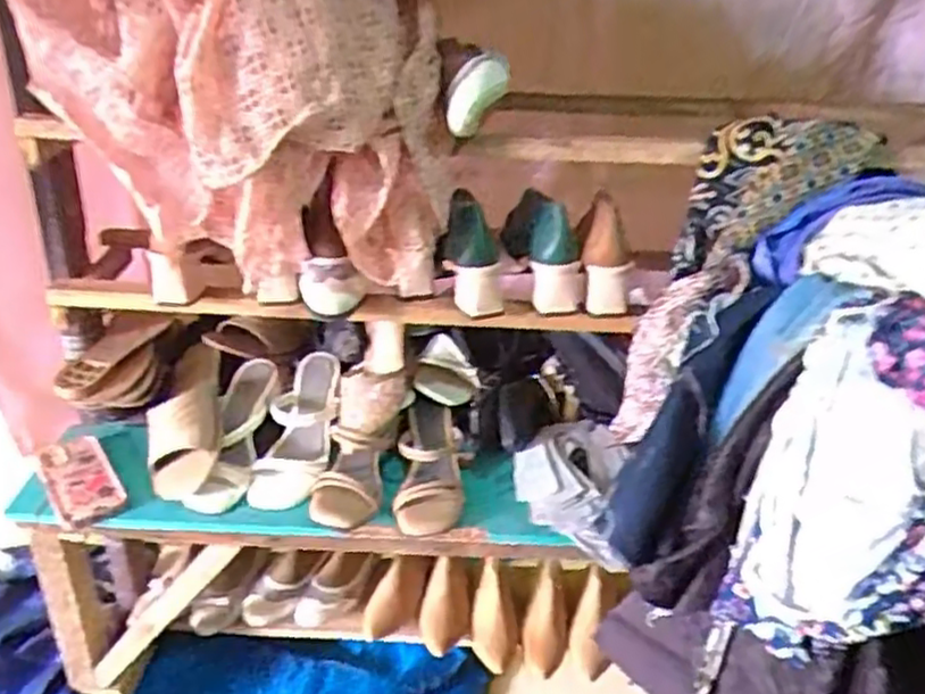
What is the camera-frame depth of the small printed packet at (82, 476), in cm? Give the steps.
Opposite edges: (58, 441), (95, 522)
Physical size across the view ≈ 11.7 cm
Apparent size = √((95 − 58)² + (522 − 441)²) = 89 px
Focal length ≈ 770 px
Distance = focal length × physical size / apparent size = 770 × 11.7 / 89 = 101.2 cm
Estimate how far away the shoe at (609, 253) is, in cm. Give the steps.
Opposite edges: (601, 191), (611, 316)
Physical size across the view ≈ 15.3 cm
Apparent size = √((611 − 601)² + (316 − 191)²) = 125 px
Distance = focal length × physical size / apparent size = 770 × 15.3 / 125 = 94.2 cm
